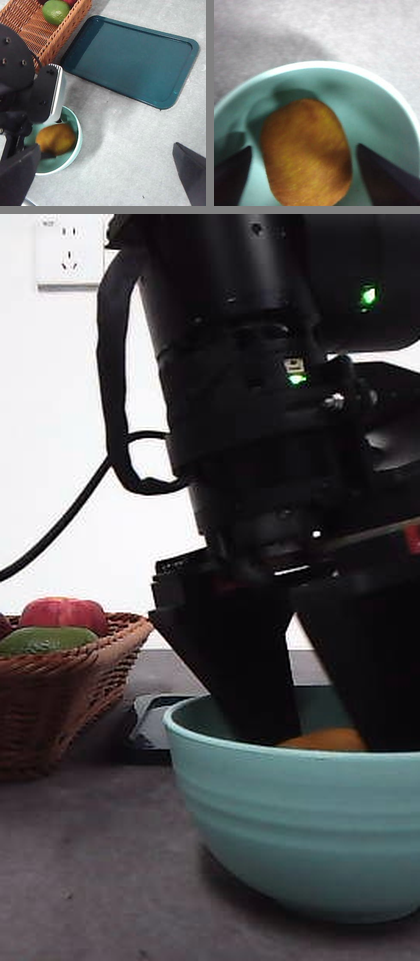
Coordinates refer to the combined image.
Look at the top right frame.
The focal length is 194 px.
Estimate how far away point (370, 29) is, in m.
0.148
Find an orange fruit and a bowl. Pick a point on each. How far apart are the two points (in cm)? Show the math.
Orange fruit: at (305, 152), depth ≈ 10.2 cm
Bowl: at (388, 111), depth ≈ 10.9 cm
Gap across the image ≈ 5.1 cm
Depth gap = 10.9 - 10.2 = 0.7 cm
Total distance = √(gap across the image² + depth gap²) = √(5.1² + 0.7²) = 5.1 cm
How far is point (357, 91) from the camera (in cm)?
11.1
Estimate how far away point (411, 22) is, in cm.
15.1
